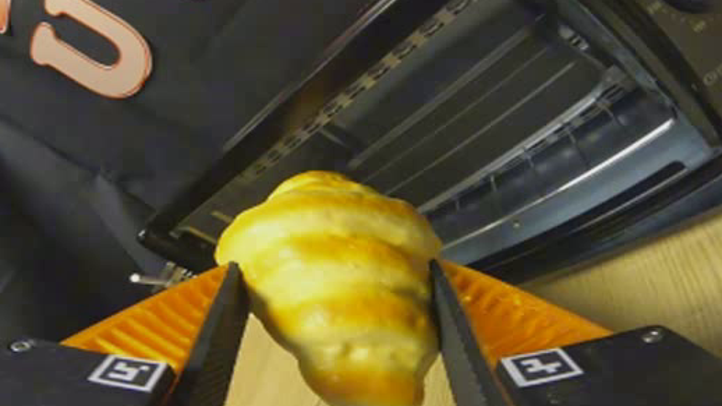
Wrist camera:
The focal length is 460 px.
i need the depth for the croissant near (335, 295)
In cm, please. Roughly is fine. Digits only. 12
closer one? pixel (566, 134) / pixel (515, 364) pixel (515, 364)
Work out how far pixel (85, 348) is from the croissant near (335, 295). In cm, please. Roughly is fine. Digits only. 7
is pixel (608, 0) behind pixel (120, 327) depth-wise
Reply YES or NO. YES
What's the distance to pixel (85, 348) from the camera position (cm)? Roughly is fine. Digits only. 9
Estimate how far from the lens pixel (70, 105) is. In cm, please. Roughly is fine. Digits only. 86
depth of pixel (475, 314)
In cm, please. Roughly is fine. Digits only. 11
